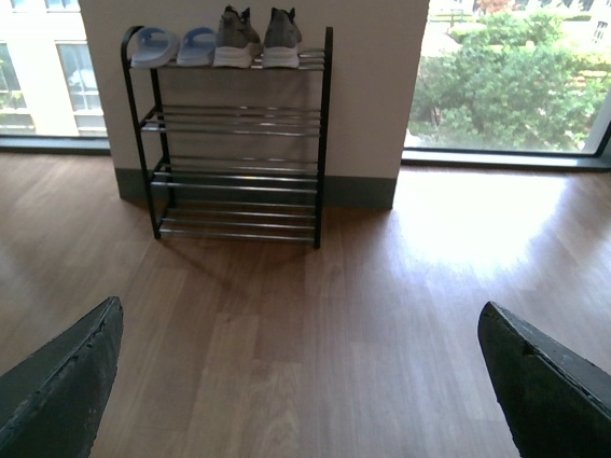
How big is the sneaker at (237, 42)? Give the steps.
Physical size ≈ 12.2 cm
Endpoints: (236, 66), (240, 14)
Size in the image = sqrt((240 - 236)^2 + (66 - 14)^2) = 52 px
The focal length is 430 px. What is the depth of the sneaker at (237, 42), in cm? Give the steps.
Distance from the camera = focal length * physical size / size in the image = 430 * 12.2 / 52 = 100.9 cm
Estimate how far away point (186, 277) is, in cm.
114.9
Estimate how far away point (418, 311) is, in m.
1.047
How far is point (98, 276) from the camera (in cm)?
115.6
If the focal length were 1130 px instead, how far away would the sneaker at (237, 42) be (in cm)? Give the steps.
Distance from the camera = focal length * physical size / size in the image = 1130 * 12.2 / 52 = 265.1 cm
